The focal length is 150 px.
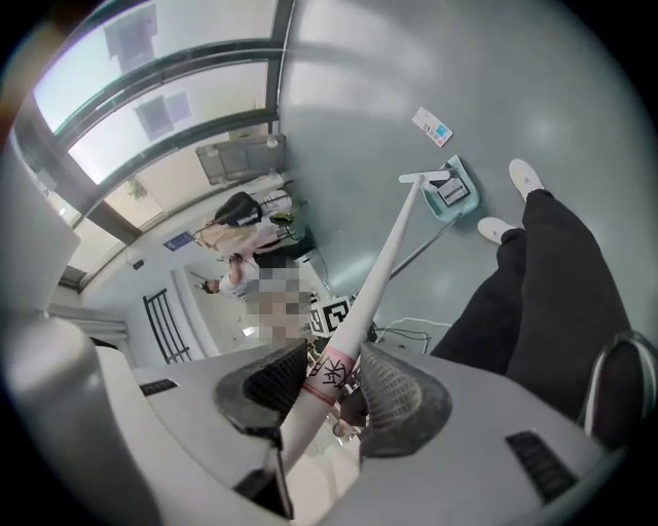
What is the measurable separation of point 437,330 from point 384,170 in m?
1.36

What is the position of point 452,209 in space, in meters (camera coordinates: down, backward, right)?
(-0.277, -0.649, 0.621)

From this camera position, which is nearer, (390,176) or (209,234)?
(390,176)

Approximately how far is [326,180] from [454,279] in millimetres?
1471

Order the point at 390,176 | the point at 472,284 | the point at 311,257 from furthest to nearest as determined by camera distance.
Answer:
1. the point at 311,257
2. the point at 390,176
3. the point at 472,284

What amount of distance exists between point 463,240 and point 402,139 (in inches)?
26.74

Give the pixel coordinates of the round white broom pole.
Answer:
[386, 258]

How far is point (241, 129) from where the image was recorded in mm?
1632

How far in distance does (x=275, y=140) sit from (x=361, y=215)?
65.43 inches

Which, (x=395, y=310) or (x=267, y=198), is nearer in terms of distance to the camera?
(x=395, y=310)

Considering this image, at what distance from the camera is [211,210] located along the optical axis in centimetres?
207.9

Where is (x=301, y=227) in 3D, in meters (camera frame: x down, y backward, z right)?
(-0.656, -2.781, -0.532)

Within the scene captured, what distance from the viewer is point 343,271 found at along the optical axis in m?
2.17

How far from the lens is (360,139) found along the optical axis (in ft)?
3.09

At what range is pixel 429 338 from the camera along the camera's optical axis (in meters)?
1.26

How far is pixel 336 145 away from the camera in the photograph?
45.54 inches

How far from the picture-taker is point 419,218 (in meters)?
0.89

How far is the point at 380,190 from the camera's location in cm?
104.3
